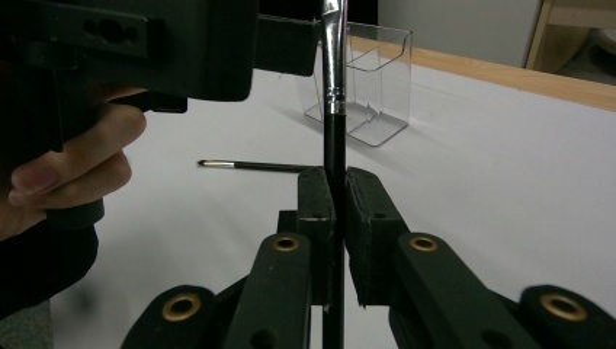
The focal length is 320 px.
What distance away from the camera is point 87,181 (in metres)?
0.15

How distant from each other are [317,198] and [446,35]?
5.331 ft

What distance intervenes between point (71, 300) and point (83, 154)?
18.0 centimetres

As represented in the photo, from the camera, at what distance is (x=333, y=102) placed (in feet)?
0.28

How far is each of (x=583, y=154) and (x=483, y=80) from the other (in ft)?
0.52

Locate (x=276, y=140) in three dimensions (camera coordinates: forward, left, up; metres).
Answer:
(0.378, 0.037, 0.040)

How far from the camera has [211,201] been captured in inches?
12.44

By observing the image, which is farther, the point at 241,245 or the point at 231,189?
the point at 231,189

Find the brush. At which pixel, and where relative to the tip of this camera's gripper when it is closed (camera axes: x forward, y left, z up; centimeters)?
[333,87], offset (-2.5, 0.2, 3.0)

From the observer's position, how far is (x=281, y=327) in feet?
0.16

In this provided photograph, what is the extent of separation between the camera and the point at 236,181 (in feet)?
1.09

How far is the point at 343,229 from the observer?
9.1 cm

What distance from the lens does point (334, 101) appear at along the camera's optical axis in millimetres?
87

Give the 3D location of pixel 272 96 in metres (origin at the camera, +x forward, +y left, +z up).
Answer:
(0.467, 0.052, 0.114)

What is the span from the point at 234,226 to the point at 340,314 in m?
0.21

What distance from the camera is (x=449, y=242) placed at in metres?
0.23

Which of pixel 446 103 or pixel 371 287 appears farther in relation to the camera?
pixel 446 103

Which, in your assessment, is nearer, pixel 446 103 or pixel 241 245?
pixel 241 245
